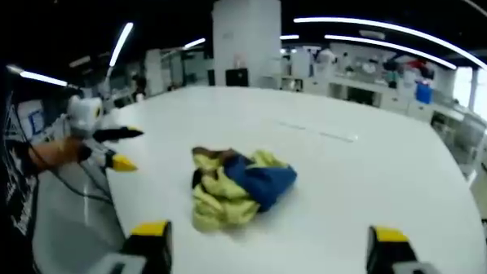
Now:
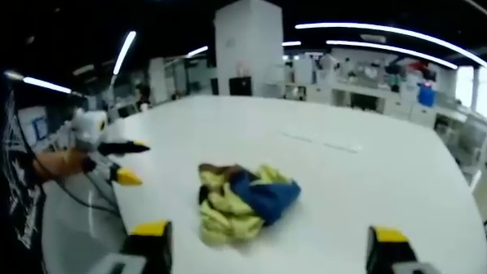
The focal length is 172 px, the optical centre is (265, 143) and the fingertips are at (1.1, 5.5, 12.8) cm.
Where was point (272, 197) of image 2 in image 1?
[266, 181]
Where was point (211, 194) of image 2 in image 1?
[204, 177]
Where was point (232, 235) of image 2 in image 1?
[225, 220]
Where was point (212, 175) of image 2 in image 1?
[206, 159]
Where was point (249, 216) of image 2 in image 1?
[243, 200]
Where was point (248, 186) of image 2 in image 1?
[243, 170]
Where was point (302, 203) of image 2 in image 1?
[298, 188]
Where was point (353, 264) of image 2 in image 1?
[352, 259]
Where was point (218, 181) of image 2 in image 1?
[212, 165]
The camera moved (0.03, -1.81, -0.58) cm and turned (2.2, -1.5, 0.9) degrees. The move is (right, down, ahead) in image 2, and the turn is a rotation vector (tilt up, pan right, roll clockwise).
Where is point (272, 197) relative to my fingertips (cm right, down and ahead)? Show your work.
Match in image 1: (266, 181)
Lens distortion: small
Corrected for the turn = (266, 181) rotated by (-2.2, 1.5, -0.9) degrees = (271, 188)
Disparity in y = 188 − 197 = -9 px, too small to triangulate
Depth by eye ≈ 26.6 cm
Right of the camera ≈ 1.0 cm
Down from the camera ≈ 8.7 cm
From the fingertips = (right, down, depth) − fingertips = (1.0, 8.7, 26.6) − (1.1, 5.5, 12.8) = (-0.1, 3.2, 13.8) cm
Would closing now pinch that exact spot? no
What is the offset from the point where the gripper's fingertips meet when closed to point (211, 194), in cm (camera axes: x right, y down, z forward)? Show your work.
Match in image 1: (204, 177)
Lens distortion: small
Corrected for the turn = (204, 177) rotated by (-2.2, 1.5, -0.9) degrees = (209, 185)
Disparity in y = 185 − 194 = -9 px, too small to triangulate
Depth by eye ≈ 27.5 cm
Right of the camera ≈ -9.3 cm
Down from the camera ≈ 8.7 cm
From the fingertips = (right, down, depth) − fingertips = (-9.3, 8.7, 27.5) − (1.1, 5.5, 12.8) = (-10.4, 3.2, 14.7) cm
Would closing now pinch that exact spot? no
